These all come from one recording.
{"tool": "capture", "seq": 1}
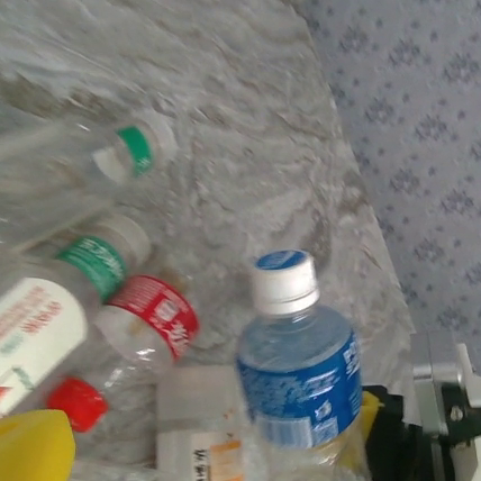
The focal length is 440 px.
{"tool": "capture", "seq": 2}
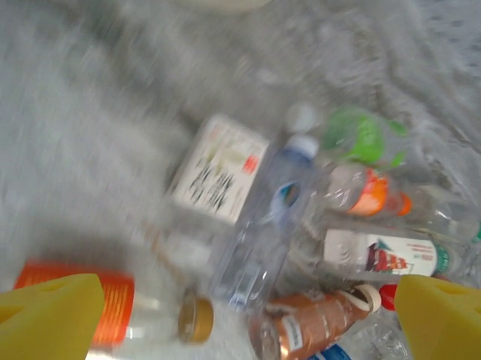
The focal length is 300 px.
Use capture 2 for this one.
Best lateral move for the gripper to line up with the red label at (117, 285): left.
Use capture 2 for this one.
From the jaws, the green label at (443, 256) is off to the right as seen in the photo.
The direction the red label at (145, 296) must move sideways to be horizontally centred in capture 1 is right.
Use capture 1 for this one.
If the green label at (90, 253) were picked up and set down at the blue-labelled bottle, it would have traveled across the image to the right.
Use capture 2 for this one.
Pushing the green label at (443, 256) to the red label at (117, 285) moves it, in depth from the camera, closer
